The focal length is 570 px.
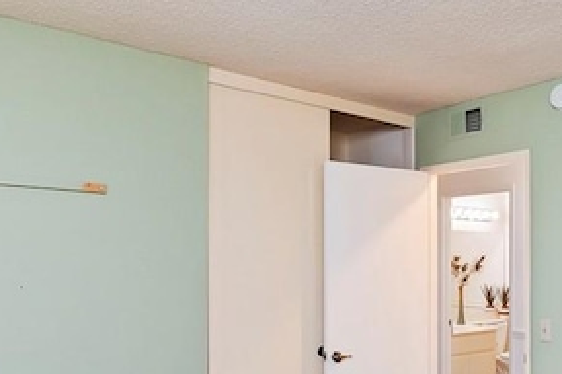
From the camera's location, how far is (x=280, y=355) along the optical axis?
315cm

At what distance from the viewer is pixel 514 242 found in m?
4.02

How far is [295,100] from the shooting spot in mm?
3399

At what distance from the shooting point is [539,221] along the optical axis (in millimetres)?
2970

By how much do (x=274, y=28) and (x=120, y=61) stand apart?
768 mm

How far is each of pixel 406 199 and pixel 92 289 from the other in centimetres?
192

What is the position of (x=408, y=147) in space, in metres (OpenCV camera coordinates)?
(0.91, -0.27, 3.96)

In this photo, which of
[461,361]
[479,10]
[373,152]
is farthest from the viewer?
[461,361]

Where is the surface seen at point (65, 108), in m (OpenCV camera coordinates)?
(-0.90, -0.31, 2.71)

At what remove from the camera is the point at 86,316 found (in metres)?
2.62

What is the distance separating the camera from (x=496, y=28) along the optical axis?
241 centimetres

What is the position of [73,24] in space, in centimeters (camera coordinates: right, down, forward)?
(-83, -65, 267)

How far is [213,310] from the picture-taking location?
298 centimetres

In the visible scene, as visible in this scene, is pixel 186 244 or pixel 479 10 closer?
pixel 479 10

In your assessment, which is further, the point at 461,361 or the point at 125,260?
the point at 461,361

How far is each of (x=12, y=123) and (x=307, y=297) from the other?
5.49ft

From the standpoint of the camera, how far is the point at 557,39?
8.17 feet

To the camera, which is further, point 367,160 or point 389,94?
point 367,160

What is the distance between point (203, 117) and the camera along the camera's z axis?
10.0ft

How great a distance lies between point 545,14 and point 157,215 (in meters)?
1.93

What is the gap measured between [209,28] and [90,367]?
1564mm

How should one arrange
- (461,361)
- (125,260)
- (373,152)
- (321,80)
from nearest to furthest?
(125,260) → (321,80) → (373,152) → (461,361)

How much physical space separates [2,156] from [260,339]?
58.1 inches
